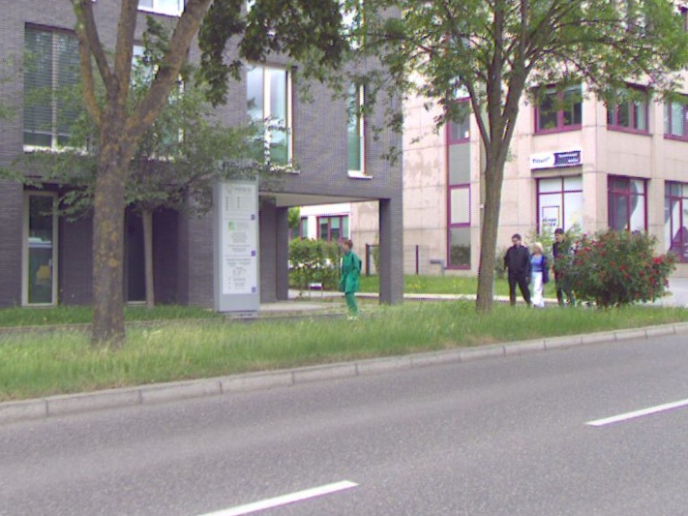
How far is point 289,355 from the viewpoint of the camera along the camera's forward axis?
1038 centimetres

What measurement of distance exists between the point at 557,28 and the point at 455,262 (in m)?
23.3

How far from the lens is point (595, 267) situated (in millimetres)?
19173

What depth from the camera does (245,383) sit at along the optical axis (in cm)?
949

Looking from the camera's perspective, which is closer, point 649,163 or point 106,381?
point 106,381

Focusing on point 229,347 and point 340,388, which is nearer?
point 340,388

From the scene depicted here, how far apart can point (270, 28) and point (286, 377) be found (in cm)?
653

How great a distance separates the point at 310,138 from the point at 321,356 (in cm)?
1555

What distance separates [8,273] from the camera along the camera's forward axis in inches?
772

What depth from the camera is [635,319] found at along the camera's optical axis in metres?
16.1

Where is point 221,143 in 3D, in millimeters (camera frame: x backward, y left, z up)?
(-19661, 2557, 2259)

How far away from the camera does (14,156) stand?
1782 cm

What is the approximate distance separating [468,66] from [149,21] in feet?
24.9

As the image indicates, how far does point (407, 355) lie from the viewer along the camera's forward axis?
452 inches

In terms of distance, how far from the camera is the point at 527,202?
122 feet

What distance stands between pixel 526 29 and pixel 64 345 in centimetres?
940

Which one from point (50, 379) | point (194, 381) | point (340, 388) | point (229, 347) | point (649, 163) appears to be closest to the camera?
point (50, 379)

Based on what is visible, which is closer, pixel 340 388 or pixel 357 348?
pixel 340 388

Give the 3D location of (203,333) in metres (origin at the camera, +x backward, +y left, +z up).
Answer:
(-12.19, 1.80, -0.93)

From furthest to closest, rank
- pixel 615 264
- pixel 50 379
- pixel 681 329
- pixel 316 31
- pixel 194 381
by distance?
pixel 615 264 → pixel 681 329 → pixel 316 31 → pixel 194 381 → pixel 50 379

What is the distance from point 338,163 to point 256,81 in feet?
10.5

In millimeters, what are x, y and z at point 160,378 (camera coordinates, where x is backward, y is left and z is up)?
(-8954, 1739, -1098)

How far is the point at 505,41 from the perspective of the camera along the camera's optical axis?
17.1m
